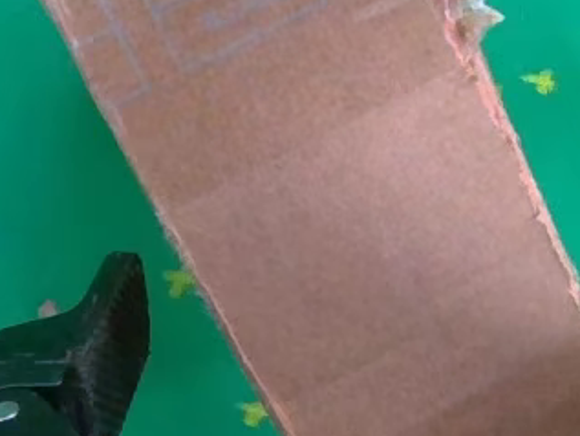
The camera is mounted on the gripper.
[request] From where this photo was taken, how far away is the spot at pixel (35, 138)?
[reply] 13.2 inches.
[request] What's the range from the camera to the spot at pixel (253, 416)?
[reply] 15.0 inches.
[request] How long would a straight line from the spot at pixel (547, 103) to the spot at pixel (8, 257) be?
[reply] 9.8 inches.
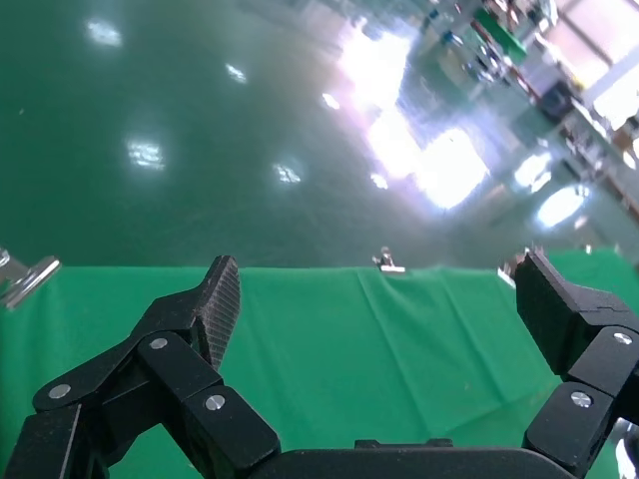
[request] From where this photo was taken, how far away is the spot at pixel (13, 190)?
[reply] 20.0 inches.
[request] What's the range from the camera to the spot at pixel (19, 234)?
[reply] 19.3 inches.
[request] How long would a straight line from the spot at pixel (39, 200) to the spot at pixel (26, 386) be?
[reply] 8.4 inches.
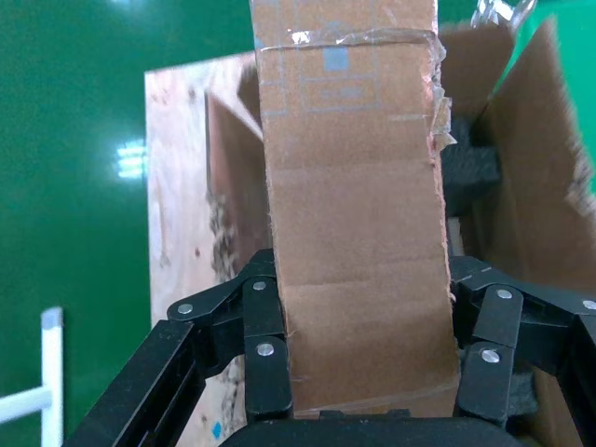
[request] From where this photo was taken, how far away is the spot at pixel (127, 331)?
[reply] 23.0 inches.
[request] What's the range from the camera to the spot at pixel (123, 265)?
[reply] 23.4 inches.
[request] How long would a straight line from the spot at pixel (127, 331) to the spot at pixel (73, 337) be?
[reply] 3.3 inches.
